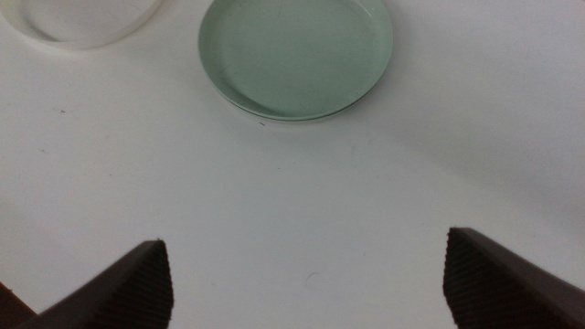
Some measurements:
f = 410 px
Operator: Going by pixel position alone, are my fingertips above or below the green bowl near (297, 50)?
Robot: below
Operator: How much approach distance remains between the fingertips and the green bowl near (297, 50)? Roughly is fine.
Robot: approximately 33cm
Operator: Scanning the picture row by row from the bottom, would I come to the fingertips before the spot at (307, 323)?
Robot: no
